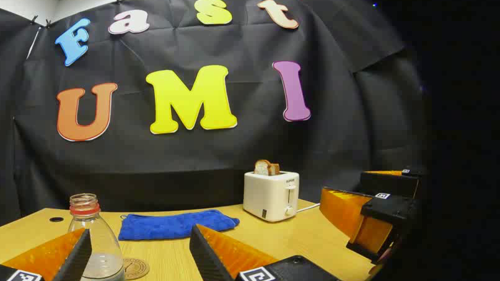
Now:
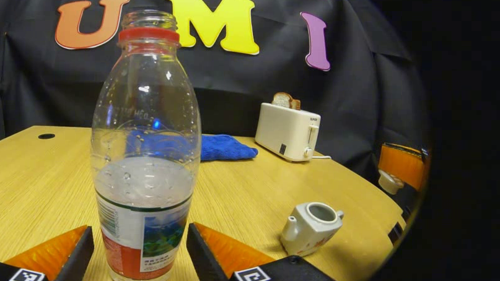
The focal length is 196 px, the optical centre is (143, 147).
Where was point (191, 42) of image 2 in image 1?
[174, 127]
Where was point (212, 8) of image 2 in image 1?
[189, 86]
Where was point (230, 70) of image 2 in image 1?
[212, 147]
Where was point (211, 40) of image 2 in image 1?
[191, 121]
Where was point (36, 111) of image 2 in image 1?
[47, 197]
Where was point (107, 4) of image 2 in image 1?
[98, 93]
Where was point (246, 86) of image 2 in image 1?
[228, 161]
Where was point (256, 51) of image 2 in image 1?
[234, 123]
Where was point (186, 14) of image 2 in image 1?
[166, 98]
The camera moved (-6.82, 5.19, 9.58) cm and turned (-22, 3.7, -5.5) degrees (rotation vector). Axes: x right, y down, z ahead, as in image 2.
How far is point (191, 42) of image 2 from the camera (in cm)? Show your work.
Same point in image 1: (174, 127)
Lens distortion: too large to triangulate
Estimated depth ≈ 53.8 cm
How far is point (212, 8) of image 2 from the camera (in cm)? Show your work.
Same point in image 1: (189, 86)
Lens distortion: too large to triangulate
Estimated depth ≈ 48.4 cm
